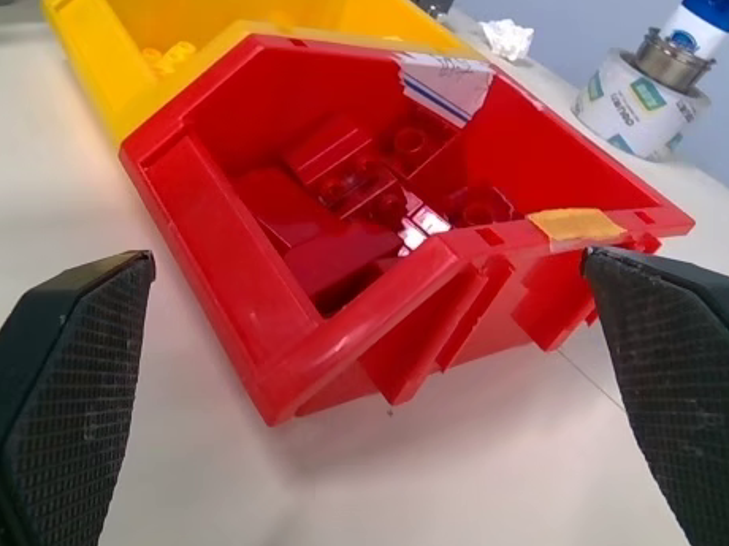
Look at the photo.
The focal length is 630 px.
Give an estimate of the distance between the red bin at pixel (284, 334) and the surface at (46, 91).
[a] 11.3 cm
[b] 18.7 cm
b
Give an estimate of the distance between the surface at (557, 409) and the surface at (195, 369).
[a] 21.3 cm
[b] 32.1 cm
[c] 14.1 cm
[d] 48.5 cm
c
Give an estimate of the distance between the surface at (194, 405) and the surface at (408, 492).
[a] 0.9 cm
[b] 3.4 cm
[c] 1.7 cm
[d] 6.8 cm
d
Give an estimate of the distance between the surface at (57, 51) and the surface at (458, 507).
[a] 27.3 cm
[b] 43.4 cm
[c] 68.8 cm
a
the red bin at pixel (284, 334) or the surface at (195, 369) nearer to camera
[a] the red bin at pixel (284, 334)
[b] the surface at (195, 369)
a
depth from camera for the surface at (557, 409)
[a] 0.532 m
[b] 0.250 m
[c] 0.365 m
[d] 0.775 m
b
